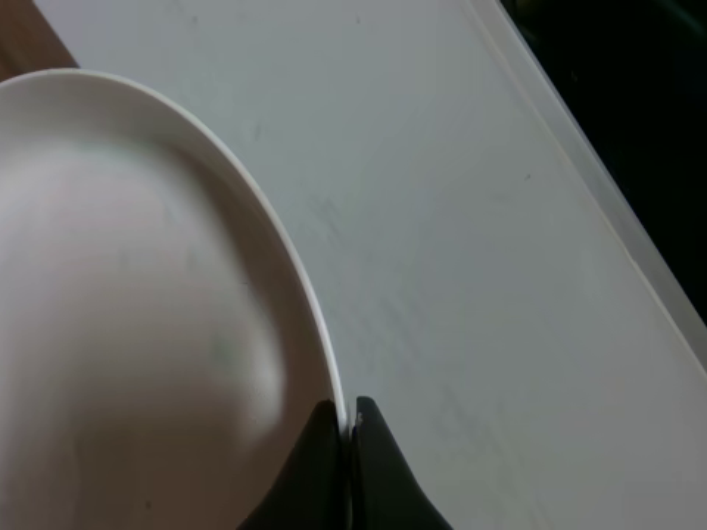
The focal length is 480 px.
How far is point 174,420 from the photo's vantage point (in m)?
0.133

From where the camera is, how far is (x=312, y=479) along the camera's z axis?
64 mm

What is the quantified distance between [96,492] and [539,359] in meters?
0.401

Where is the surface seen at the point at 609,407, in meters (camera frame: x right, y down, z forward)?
(0.236, 0.131, 0.447)

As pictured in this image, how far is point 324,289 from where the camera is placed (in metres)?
0.490

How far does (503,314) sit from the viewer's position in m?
0.449

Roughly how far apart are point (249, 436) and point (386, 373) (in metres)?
0.384

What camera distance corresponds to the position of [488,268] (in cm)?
44.0

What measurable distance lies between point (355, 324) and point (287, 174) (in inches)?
6.51

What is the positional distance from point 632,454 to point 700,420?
0.213ft

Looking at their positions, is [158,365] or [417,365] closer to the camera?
[158,365]

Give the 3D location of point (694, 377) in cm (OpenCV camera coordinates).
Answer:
(29.6, 9.8, 42.2)

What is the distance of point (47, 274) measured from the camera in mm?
142

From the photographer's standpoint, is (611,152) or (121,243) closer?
(121,243)

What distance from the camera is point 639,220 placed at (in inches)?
16.56

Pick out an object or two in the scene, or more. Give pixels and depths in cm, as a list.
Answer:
- plate (92,295): 13.9 cm

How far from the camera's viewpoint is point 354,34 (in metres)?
0.410

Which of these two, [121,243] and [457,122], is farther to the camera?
[457,122]
